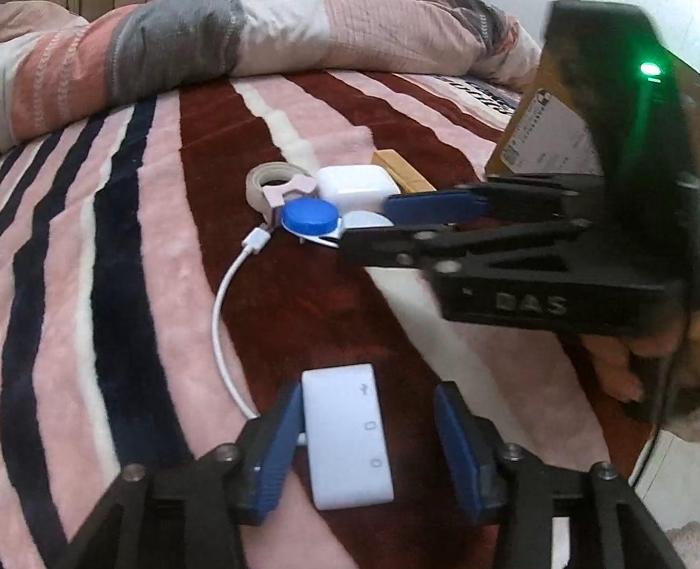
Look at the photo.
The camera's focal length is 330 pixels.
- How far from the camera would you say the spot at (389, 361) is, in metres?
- It's about 0.138 metres away.
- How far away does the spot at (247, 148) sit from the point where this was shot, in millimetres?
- 229 millimetres, roughly.
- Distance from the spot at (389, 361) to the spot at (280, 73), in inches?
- They're about 18.5 inches apart.
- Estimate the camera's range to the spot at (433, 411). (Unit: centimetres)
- It's roughly 12.4 centimetres from the lens.
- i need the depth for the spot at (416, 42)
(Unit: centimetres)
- It's 49.1 centimetres away.
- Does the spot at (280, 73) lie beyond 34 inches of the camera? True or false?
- False
